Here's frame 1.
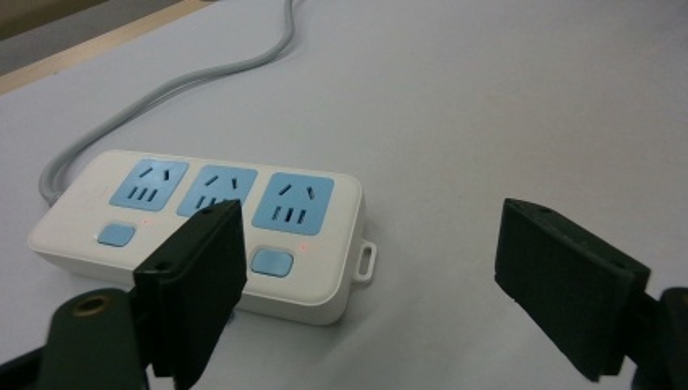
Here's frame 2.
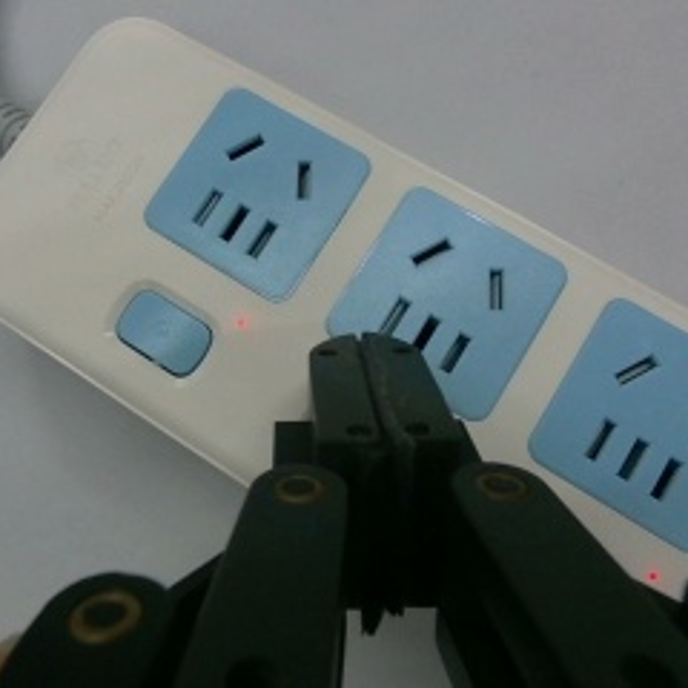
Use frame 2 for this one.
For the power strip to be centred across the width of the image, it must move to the right.
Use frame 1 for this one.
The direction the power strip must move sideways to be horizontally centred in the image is right.
